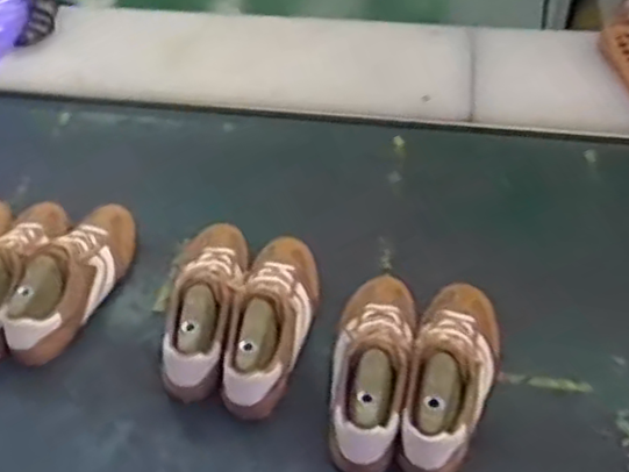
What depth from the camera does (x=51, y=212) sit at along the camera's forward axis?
102.4cm

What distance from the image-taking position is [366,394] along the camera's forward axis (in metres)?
0.766

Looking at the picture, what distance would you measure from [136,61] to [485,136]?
60.4 centimetres

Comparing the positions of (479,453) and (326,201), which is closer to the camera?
(479,453)

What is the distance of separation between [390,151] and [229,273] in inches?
14.39

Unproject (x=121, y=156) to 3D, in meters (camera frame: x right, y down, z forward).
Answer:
(-0.317, -0.131, 1.257)

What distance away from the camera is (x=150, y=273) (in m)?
0.969

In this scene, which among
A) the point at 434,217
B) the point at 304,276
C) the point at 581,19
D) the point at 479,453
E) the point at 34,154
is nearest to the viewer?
the point at 479,453

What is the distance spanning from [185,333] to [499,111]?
708mm

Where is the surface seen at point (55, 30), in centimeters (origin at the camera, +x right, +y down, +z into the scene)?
(-47.5, -37.7, 138.5)

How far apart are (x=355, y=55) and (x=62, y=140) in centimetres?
49.2

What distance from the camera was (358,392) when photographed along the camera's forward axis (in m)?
0.771

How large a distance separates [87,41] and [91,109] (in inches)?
7.77

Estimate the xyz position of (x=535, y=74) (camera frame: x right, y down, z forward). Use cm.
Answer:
(34.2, -25.1, 125.0)

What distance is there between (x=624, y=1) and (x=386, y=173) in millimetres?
705

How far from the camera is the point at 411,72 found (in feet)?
3.890

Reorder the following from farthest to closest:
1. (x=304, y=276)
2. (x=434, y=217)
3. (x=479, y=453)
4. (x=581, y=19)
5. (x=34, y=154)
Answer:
(x=581, y=19), (x=34, y=154), (x=434, y=217), (x=304, y=276), (x=479, y=453)

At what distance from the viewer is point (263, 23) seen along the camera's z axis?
125.3cm

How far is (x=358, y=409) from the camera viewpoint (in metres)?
0.761

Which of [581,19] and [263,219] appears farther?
[581,19]

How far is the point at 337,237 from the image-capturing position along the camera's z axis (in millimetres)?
1191

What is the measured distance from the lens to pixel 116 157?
1.256 meters

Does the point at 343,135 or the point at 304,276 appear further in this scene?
the point at 343,135
